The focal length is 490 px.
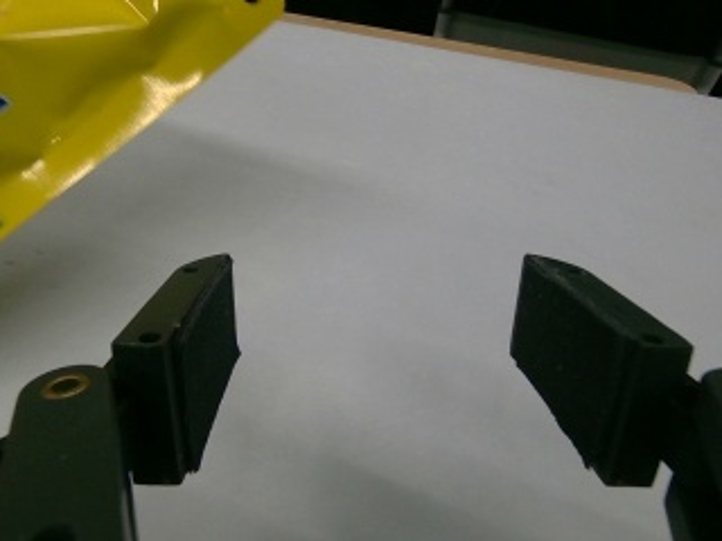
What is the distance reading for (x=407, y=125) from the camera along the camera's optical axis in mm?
338

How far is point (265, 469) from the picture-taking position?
0.151 metres

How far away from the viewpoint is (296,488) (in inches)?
5.84

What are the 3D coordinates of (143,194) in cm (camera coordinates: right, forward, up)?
(-11.3, 24.9, 3.9)

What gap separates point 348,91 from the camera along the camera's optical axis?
1.215 feet

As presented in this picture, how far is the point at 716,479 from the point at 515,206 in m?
0.231

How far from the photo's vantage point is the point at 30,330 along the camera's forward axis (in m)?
0.182

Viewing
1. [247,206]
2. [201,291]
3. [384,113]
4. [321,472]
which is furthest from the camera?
[384,113]

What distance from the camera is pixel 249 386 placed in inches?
6.79

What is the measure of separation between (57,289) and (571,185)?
281mm

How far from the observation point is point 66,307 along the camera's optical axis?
7.54 inches

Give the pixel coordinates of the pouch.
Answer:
(3, 125)

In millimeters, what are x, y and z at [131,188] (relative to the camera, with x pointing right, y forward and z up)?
(-121, 252, 44)

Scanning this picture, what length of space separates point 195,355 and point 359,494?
95mm

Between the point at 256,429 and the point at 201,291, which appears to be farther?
the point at 256,429

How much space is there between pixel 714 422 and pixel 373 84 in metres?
0.363

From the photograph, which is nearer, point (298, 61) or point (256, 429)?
point (256, 429)

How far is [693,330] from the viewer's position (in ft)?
0.726
